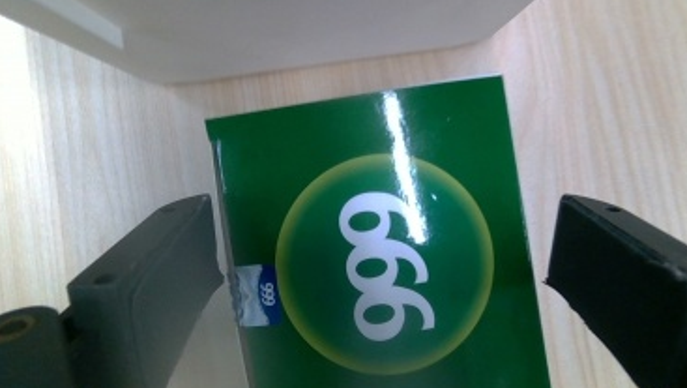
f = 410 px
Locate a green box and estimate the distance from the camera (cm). (382, 253), 10.2 centimeters
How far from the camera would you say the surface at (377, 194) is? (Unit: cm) 10.2
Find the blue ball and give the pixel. can't see any blue ball
